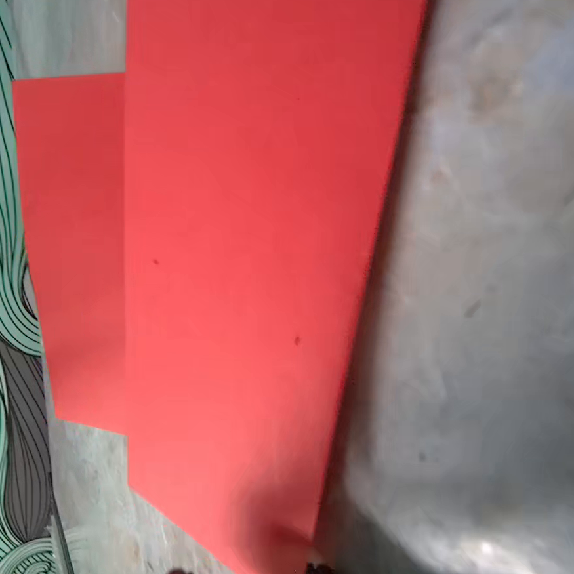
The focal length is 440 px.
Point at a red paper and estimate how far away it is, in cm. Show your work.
Location: (69, 113)
Edges: (68, 77), (70, 421)
Size in the image = sqrt((70 - 68)**2 + (421 - 77)**2) = 344 px
Actual size ~ 11.4 cm
Depth = focal length * actual size / size in the image = 440 * 11.4 / 344 = 14.6 cm
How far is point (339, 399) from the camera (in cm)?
7.9
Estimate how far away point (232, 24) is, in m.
0.083
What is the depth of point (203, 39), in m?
0.089
